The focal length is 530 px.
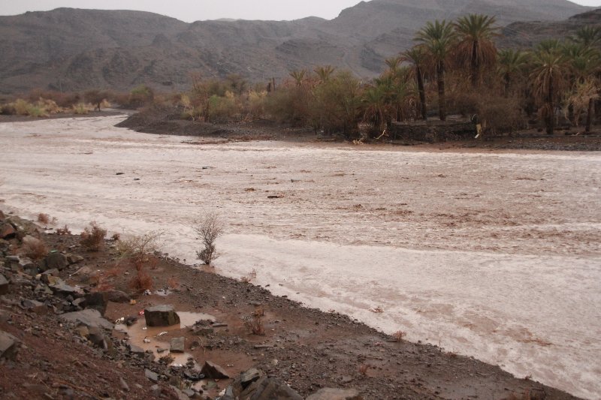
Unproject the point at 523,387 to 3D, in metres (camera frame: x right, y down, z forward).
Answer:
(2.89, 2.43, 6.82)

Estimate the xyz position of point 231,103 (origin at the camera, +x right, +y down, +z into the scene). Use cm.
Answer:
(-672, -937, 5084)

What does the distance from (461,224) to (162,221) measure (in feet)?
27.9

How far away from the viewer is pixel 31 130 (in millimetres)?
43625

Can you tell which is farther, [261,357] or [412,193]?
[412,193]

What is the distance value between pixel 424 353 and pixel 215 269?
17.3 ft

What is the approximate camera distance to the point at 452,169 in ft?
74.0

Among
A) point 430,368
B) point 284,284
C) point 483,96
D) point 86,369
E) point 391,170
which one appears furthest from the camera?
point 483,96

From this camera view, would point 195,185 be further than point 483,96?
No

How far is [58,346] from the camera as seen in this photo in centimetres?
572

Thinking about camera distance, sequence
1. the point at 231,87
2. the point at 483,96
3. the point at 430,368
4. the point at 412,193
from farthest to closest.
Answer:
the point at 231,87 > the point at 483,96 > the point at 412,193 > the point at 430,368

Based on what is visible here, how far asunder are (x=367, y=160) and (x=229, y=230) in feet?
42.3

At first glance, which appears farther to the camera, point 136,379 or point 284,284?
point 284,284

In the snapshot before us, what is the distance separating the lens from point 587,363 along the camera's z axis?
748 centimetres

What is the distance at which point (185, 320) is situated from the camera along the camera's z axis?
28.9ft

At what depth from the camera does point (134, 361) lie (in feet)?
21.6

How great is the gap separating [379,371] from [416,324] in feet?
6.29

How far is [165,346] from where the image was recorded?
774 centimetres

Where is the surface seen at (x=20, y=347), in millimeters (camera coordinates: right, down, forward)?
(-2698, 1427, 5070)

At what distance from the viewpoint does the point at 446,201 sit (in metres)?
17.0

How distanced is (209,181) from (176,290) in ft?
39.0

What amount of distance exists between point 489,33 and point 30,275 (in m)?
33.2

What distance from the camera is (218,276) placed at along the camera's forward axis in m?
11.0
